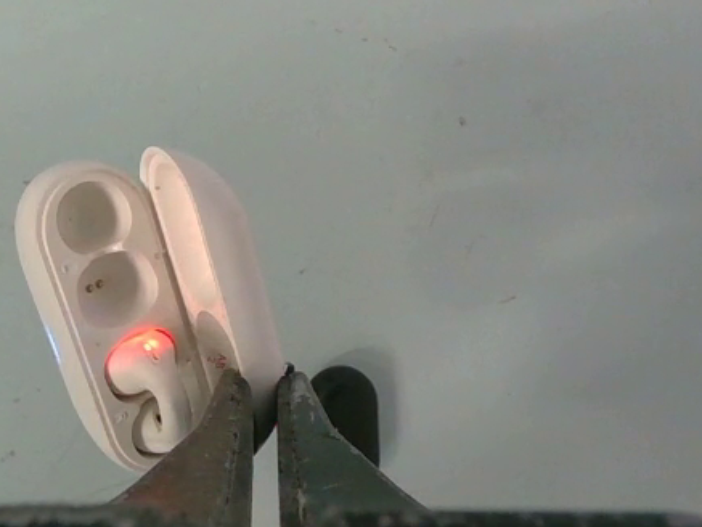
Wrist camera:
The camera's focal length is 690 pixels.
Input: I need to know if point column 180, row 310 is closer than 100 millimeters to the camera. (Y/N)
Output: N
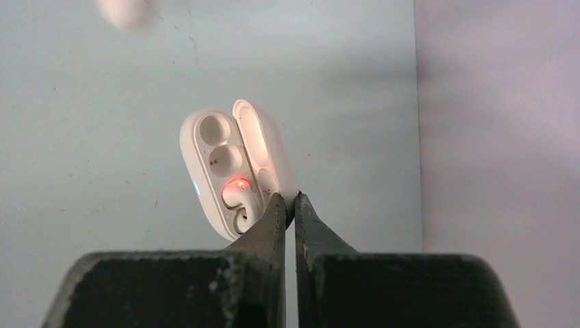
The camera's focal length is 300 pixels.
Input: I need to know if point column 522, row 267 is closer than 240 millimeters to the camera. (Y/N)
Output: N
